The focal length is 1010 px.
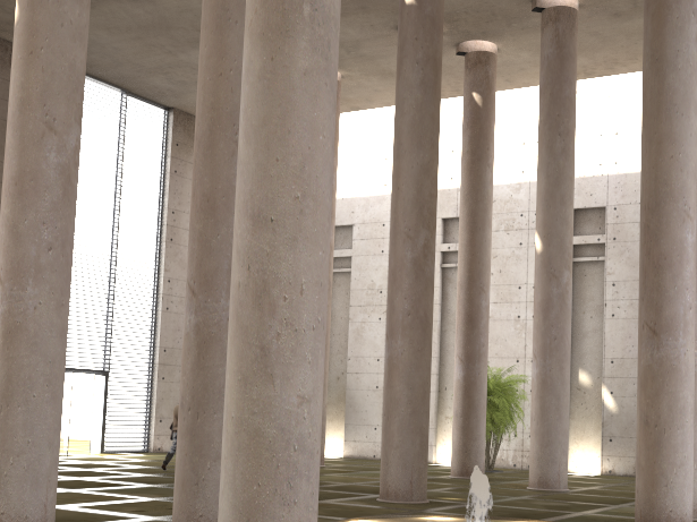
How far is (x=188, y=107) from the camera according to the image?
3128 cm

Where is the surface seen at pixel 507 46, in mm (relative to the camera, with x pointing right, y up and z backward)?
(3898, 5241, -24811)

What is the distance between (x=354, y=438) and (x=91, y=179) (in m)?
10.9

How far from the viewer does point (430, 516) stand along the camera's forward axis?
14.3 meters

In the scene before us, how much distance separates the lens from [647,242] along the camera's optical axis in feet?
47.0

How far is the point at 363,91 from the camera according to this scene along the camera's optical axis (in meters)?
28.8

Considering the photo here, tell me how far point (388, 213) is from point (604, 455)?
33.1 feet

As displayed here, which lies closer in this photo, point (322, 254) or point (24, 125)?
point (322, 254)

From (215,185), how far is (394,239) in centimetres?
598

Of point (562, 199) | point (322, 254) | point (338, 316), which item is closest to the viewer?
point (322, 254)

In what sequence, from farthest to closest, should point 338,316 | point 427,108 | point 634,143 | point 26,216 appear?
point 338,316, point 634,143, point 427,108, point 26,216

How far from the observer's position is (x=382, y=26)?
78.8ft

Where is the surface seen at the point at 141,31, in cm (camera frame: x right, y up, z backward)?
(-503, 559, -2520)

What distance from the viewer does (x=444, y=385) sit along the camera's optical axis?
29678 mm

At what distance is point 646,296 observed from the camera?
14.2m

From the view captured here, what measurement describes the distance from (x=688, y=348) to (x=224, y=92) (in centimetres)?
730

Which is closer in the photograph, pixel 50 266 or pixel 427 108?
pixel 50 266

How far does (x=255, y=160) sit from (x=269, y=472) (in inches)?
97.8

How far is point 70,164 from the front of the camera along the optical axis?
37.7 ft

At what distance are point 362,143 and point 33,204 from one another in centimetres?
2176

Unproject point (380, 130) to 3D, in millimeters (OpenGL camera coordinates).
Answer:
(1017, 4107, -32066)

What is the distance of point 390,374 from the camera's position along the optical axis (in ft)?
55.0
